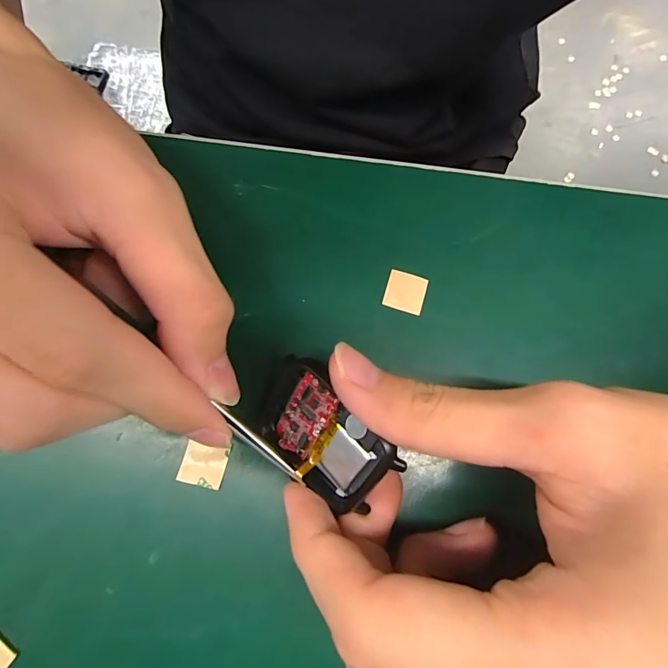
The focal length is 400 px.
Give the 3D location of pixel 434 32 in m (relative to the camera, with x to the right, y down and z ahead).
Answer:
(0.066, -0.197, 0.250)

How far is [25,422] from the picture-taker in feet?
0.308

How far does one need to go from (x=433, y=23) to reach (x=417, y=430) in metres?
0.268

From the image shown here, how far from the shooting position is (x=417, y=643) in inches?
3.30

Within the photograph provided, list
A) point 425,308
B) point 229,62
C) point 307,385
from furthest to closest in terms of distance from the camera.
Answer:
point 229,62, point 425,308, point 307,385

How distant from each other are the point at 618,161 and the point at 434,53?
3.379 ft

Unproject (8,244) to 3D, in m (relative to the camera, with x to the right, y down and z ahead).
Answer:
(-0.069, -0.019, 0.088)

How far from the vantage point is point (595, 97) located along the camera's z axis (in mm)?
1013

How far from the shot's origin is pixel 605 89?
1020mm

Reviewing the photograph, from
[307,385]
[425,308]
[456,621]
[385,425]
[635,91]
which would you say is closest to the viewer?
[456,621]

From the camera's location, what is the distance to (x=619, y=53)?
3.430 ft

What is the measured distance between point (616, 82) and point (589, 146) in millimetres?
213

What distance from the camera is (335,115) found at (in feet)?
1.098

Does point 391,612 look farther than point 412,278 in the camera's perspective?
No

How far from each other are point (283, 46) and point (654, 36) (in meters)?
1.359

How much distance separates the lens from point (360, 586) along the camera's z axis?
3.83 inches

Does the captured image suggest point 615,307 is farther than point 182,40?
No

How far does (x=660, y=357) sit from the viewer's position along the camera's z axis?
148 mm

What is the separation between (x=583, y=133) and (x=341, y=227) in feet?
3.844

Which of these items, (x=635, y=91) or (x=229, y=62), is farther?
(x=635, y=91)

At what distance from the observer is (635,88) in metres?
1.021

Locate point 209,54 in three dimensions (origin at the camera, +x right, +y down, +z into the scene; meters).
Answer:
(-0.108, -0.244, 0.341)

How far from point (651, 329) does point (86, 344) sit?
18.9 centimetres
